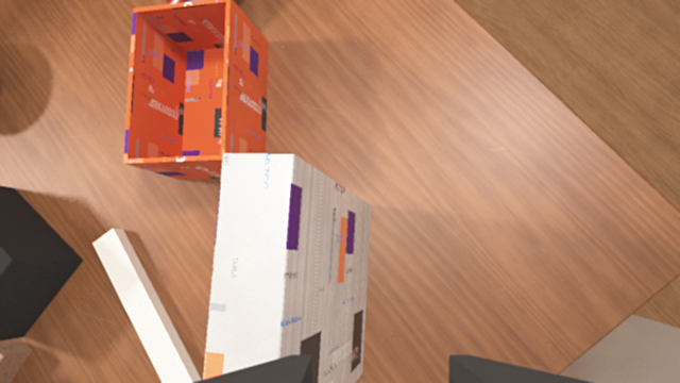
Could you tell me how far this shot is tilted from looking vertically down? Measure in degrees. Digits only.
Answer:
15
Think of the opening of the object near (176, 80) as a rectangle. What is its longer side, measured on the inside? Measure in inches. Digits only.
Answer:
5.0
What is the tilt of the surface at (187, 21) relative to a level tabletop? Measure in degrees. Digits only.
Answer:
90
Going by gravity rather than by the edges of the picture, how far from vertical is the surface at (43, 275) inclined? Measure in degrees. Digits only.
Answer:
0
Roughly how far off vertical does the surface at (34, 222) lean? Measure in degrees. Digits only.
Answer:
0
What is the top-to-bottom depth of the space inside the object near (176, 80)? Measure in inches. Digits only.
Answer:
3.3
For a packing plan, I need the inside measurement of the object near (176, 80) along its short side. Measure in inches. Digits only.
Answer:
3.2
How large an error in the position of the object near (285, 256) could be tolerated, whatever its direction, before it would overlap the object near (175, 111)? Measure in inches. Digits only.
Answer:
2.7
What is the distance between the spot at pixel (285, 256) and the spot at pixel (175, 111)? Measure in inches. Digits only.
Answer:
12.1
